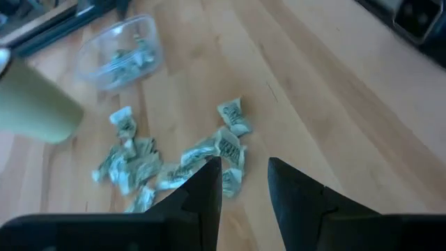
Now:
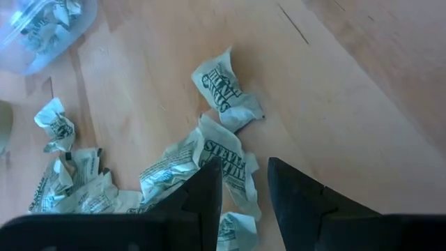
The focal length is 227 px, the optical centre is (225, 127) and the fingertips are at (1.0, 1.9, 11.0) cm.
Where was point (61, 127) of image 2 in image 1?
[127, 124]
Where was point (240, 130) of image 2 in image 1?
[240, 135]
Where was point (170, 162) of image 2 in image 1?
[201, 145]
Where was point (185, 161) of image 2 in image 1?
[210, 145]
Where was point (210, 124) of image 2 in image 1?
[224, 130]
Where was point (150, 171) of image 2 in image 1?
[188, 150]
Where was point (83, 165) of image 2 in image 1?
[140, 146]
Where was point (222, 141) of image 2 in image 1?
[230, 139]
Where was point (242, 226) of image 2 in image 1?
[234, 178]
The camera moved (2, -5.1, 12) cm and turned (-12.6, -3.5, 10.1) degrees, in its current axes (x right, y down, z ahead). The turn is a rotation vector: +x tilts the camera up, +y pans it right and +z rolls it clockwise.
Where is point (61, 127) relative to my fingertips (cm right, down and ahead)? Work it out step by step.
In image 1: (127, 124)
Lens distortion: small
Without the rotation = (127, 124) rotated by (12.6, 3.5, -10.1) degrees = (138, 90)
Parallax in x = 138 − 61 = 77 px
Pixels from centre = 138 − 225 = -87 px
Depth = (focal length × move right − pixels from centre × move ahead) ÷ parallax = (227 × 2 − (-87) × 12) ÷ 77 = (454 − (-1044)) ÷ 77 = 1498 ÷ 77 = 19.5 cm
Right of the camera ≈ -14.3 cm
Down from the camera ≈ 0.0 cm
From the fingertips = (right, down, depth) − fingertips = (-14.3, 0.0, 19.5) − (1.0, 1.9, 11.0) = (-15.3, -1.9, 8.5) cm
Between the fingers? no
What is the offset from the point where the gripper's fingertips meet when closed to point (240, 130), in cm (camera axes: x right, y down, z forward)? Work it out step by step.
In image 1: (240, 135)
Lens distortion: small
Without the rotation = (240, 135) rotated by (12.6, 3.5, -10.1) degrees = (251, 81)
Parallax in y = 81 − 130 = -49 px
Pixels from centre = 81 − 127 = -46 px
Depth = (focal length × move down − pixels from centre × move ahead) ÷ parallax = (227 × (-5.1) − (-46) × 12) ÷ (-49) = (-1157.7 − (-552)) ÷ (-49) = -605.7 ÷ (-49) = 12.4 cm
Right of the camera = (x − centre x) × depth ÷ focal length = (240 − 225) × 12.4 ÷ 227 = 0.8 cm
Down from the camera = (y − centre y) × depth ÷ focal length = (130 − 127) × 12.4 ÷ 227 = 0.2 cm
From the fingertips = (right, down, depth) − fingertips = (0.8, 0.2, 12.4) − (1.0, 1.9, 11.0) = (-0.2, -1.7, 1.4) cm
Between the fingers? no
